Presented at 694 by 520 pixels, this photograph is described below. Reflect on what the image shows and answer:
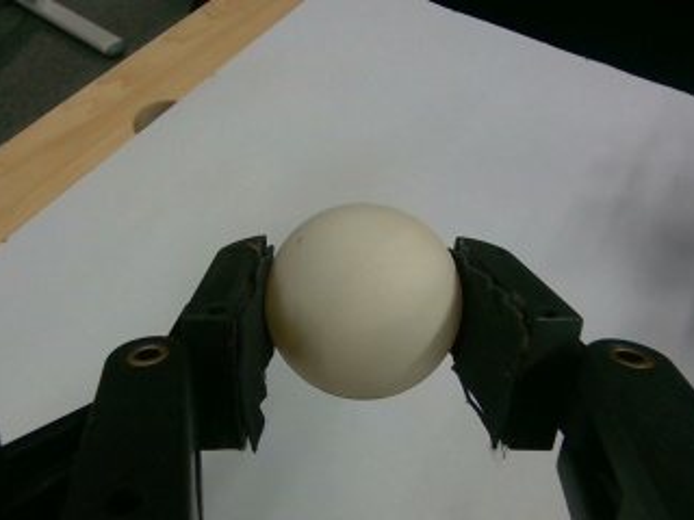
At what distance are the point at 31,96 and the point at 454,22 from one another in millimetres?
1287

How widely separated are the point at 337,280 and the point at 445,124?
319 millimetres

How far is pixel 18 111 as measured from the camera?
3.979 feet

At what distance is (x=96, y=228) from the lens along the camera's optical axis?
11.48 inches

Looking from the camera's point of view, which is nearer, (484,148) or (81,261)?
(81,261)

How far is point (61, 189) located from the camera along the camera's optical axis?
1.090ft

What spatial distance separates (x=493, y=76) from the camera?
1.313ft

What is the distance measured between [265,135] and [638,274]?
0.875 feet

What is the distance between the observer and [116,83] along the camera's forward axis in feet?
1.300

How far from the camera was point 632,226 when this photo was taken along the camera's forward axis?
12.85 inches

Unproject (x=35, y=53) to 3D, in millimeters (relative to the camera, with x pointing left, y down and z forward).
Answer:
(930, -620, 1341)

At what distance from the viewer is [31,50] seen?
52.90 inches

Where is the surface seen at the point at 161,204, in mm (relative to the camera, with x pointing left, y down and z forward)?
(124, -37, 306)

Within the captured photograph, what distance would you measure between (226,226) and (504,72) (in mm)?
270

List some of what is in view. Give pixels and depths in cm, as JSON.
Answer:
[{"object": "cream ping-pong ball", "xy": [361, 300], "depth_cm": 7.3}]

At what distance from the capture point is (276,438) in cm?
23.4

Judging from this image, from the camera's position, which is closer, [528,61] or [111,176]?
[111,176]

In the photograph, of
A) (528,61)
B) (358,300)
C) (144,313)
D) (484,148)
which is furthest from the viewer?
(528,61)
